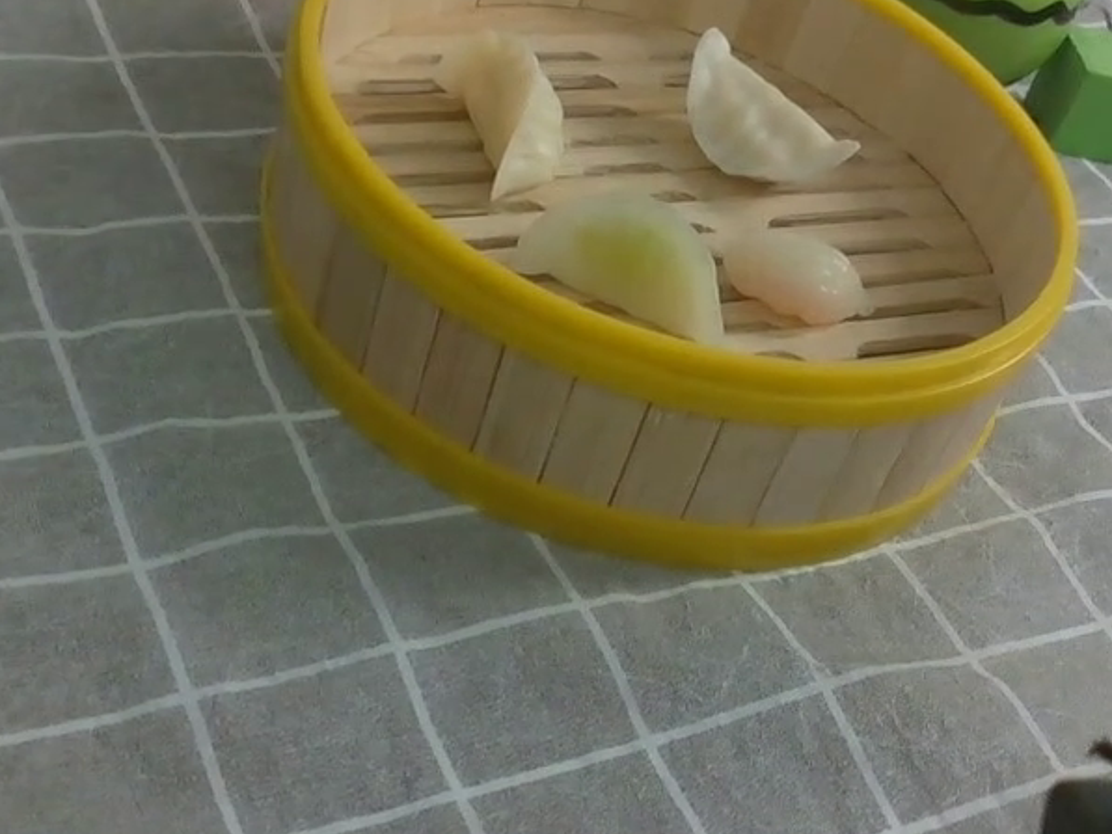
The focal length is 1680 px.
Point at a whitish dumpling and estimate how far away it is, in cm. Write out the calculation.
Pixel: (759, 131)
Endpoints: (690, 75), (812, 176)
Size in the image = √((812 - 690)² + (176 - 75)²) = 158 px
Real size ≈ 4.6 cm
Distance = focal length × real size / size in the image = 1680 × 4.6 / 158 = 48.9 cm
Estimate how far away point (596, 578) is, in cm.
42.2
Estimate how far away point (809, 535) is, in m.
0.430
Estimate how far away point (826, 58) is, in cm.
52.5
